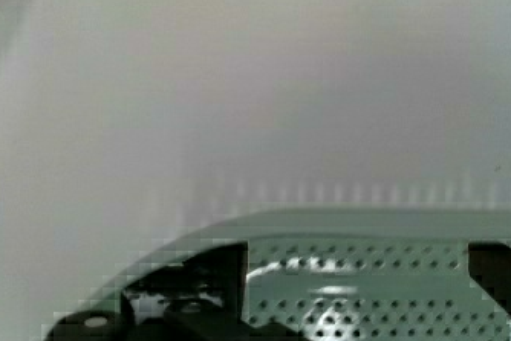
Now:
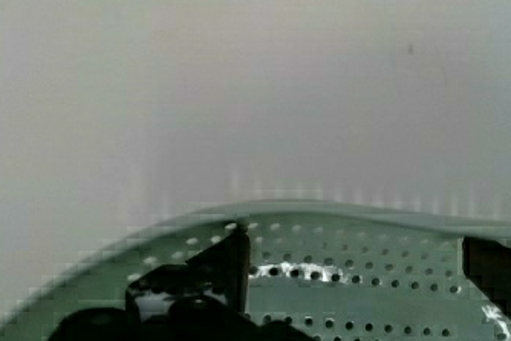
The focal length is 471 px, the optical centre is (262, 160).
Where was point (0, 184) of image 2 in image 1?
out of view
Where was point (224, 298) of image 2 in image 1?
on the gripper
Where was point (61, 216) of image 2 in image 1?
out of view
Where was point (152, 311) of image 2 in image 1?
on the gripper
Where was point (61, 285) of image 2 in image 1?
out of view
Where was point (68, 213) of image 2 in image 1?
out of view
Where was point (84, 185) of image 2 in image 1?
out of view
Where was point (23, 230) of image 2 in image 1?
out of view
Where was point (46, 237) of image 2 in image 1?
out of view
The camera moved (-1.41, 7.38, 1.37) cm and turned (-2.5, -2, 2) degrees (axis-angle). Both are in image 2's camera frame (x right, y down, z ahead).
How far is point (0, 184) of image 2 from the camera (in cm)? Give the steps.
Same point in image 1: out of view, so can't triangulate
Depth: about 18.5 cm
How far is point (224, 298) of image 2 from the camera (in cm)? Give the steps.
Same point in image 1: it moves with the camera, so can't triangulate
Depth: about 11.1 cm
